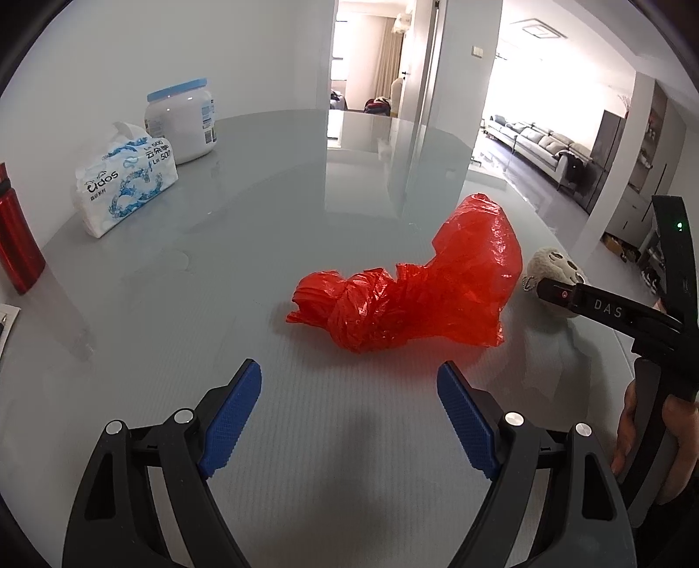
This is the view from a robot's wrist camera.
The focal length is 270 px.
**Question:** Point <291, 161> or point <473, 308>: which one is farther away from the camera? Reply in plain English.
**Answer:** It would be point <291, 161>.

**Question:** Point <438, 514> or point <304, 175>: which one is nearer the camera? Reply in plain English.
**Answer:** It looks like point <438, 514> is nearer.

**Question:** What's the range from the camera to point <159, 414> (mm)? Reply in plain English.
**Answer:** 119 mm from the camera.

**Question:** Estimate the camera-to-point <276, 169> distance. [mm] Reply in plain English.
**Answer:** Estimated at 362 mm.

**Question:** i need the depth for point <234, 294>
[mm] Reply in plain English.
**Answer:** That's 190 mm.

